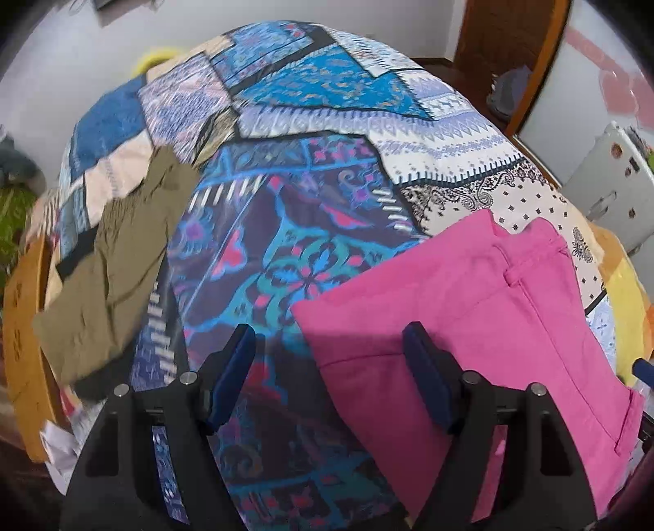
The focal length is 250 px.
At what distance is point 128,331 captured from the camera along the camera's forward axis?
18.4cm

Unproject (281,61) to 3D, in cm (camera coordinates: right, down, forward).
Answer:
(-9.0, -38.4, 35.7)

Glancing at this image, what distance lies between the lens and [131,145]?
12.70 inches

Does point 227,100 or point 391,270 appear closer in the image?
point 391,270

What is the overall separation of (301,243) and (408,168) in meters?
0.13

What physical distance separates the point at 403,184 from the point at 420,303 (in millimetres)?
132

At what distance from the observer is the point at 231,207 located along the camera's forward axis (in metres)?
0.17

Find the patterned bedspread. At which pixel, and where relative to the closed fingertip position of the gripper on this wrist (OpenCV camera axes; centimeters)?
(285,228), offset (-3.1, -6.0, 5.4)

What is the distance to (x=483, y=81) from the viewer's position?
1.24 meters

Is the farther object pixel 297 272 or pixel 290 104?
pixel 290 104

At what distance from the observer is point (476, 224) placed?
0.17 m

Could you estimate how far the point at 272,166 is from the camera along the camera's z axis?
0.19 meters

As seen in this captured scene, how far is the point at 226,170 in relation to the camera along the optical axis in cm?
17.5

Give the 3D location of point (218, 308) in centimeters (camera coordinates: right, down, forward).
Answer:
(-7.2, 3.0, 15.2)

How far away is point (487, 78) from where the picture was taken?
3.924 feet

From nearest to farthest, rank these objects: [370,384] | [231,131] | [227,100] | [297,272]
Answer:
[370,384] < [297,272] < [231,131] < [227,100]

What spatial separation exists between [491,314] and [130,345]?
11.87 inches

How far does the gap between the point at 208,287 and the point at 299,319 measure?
0.241ft

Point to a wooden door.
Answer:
(507,53)
